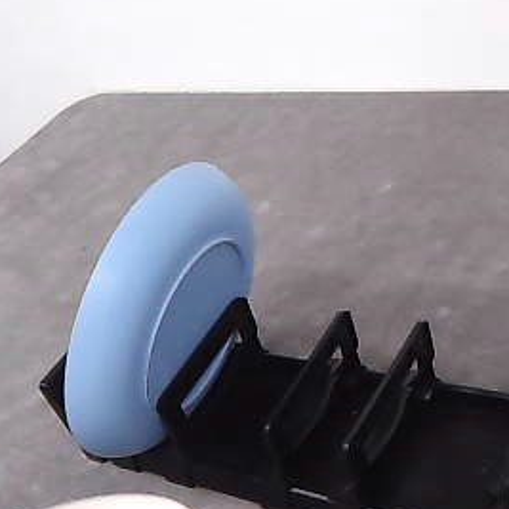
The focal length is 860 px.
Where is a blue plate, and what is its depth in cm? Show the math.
Position in the image: (176, 260)
Edges: (77, 440), (229, 180)
Span in the image = sqrt((229 - 77)**2 + (440 - 180)**2) = 301 px
Physical span ~ 18.3 cm
Depth = focal length * physical span / span in the image = 860 * 18.3 / 301 = 52.3 cm
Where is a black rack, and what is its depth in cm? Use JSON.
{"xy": [418, 460], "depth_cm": 53.0}
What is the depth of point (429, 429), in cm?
54.3
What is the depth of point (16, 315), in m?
0.805
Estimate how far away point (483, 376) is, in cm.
56.6
